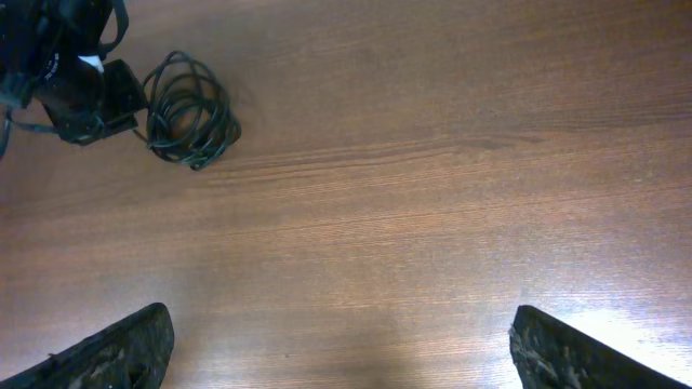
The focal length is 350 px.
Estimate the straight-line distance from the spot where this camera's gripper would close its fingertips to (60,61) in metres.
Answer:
0.35

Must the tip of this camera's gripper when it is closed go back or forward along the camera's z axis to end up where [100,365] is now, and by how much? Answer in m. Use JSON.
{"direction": "back", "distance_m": 0.027}

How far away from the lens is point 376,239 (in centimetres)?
44.9

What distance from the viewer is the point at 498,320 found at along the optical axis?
0.41 meters

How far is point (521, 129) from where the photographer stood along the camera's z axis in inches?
17.10

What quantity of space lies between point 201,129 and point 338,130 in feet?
0.64

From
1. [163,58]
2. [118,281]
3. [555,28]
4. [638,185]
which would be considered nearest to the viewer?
[638,185]

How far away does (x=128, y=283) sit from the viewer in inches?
20.04

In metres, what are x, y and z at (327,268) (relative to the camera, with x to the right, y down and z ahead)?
(-0.021, 0.098, 0.456)

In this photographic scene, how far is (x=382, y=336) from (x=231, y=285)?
0.21 metres

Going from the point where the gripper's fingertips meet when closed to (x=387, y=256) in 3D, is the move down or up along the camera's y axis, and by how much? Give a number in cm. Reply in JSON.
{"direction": "down", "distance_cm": 4.5}

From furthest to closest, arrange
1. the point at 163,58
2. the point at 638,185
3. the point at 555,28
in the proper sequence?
the point at 163,58
the point at 555,28
the point at 638,185

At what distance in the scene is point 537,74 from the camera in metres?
0.44

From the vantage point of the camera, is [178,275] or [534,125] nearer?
[534,125]

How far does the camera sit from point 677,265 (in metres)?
0.38

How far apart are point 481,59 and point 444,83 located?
0.06 m

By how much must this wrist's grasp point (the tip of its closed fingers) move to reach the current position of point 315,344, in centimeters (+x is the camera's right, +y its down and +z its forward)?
(-3.5, 15.7, 35.0)

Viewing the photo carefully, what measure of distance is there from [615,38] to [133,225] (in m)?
0.70

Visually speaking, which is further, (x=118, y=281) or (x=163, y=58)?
(x=163, y=58)

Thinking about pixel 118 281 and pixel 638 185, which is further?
pixel 118 281

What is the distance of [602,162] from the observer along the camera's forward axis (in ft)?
1.35

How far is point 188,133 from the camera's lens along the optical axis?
500 mm

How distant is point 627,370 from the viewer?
0.197ft

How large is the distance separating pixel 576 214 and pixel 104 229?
650 mm

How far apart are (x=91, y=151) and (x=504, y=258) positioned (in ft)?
2.06

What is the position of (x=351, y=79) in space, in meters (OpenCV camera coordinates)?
(0.013, -0.158, 0.488)

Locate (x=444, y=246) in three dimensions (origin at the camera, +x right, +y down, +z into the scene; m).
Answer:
(0.126, 0.066, 0.432)
